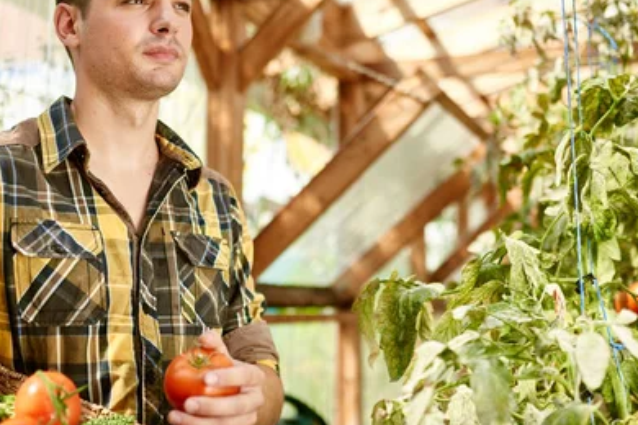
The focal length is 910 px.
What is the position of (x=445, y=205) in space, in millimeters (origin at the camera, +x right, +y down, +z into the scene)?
(791, -48, 5810)

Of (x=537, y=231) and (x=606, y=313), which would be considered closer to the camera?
(x=606, y=313)

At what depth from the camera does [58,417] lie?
3.39ft

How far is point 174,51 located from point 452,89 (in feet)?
14.0

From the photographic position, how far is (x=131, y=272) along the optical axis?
146 cm

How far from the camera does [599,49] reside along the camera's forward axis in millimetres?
2766

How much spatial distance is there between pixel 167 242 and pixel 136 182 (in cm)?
13

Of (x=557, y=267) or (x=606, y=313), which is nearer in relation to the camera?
(x=606, y=313)

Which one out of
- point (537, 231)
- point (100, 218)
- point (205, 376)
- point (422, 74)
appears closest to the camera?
point (205, 376)

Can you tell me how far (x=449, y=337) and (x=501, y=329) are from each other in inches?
3.6

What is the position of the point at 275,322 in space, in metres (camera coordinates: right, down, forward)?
(-0.22, 0.56, 4.68)

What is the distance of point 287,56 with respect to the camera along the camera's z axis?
4.76 metres

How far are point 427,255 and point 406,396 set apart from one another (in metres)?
5.95

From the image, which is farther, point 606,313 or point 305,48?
point 305,48

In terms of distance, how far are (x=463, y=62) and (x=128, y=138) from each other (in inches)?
149

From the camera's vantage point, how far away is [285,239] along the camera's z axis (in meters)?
3.86

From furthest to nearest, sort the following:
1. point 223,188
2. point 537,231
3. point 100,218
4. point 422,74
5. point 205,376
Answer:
point 422,74 → point 537,231 → point 223,188 → point 100,218 → point 205,376

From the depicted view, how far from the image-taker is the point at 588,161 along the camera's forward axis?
1.65 meters

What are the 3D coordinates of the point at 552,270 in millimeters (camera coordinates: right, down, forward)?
(471, 117, 1903)

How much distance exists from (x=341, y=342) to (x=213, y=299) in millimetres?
4345

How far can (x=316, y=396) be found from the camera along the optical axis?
5.70 metres

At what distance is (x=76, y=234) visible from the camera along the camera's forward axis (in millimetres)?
1424

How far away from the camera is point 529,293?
5.07 feet
